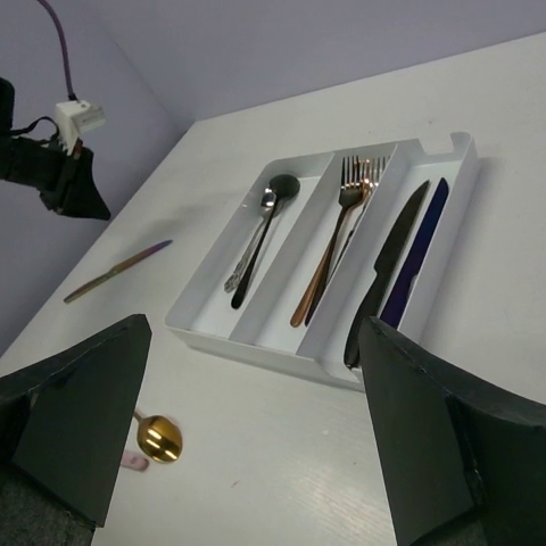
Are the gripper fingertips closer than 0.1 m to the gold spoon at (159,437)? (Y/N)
N
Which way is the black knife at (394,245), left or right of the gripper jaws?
right
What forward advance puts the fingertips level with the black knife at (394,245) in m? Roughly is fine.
0.20
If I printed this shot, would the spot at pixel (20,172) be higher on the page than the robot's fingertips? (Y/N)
Y
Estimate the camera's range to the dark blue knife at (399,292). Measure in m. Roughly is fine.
0.38
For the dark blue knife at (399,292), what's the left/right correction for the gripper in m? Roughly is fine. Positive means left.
-0.11
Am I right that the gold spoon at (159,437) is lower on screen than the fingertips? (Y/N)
Y
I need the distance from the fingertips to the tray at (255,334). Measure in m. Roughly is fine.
0.29
